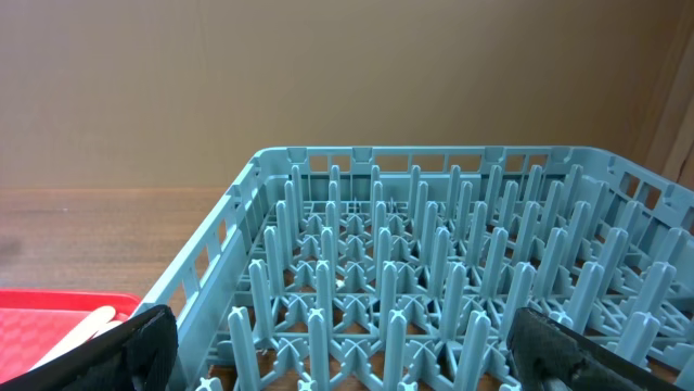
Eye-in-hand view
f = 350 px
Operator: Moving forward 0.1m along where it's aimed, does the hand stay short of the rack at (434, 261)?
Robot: yes
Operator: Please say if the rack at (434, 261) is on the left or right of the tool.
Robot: right
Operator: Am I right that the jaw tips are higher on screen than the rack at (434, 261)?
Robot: no
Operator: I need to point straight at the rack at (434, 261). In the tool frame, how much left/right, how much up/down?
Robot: right by 0.089m and down by 0.135m
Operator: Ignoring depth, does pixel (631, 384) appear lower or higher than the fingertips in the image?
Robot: lower
